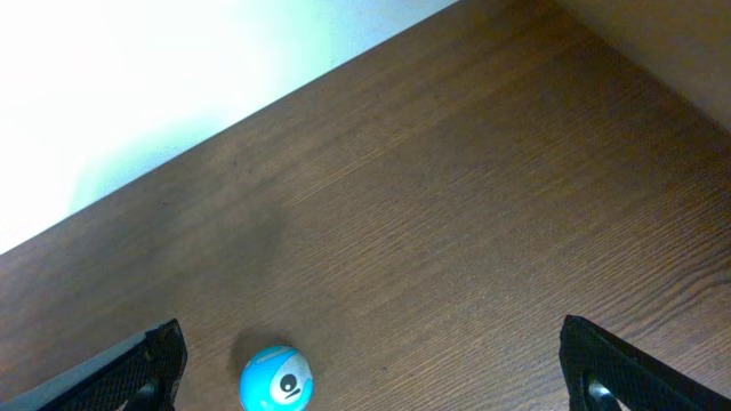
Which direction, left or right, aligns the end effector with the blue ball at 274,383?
left
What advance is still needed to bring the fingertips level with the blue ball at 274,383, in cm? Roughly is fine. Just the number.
13
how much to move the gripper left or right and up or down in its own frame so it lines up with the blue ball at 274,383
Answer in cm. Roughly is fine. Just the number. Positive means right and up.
[-7, -17]
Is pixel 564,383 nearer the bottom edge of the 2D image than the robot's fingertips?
yes
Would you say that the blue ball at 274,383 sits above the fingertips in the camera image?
no
